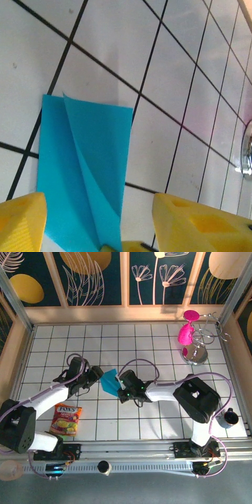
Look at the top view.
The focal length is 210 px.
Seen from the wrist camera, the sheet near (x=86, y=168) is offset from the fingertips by 1 cm left.
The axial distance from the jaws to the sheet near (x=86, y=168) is 8 cm.
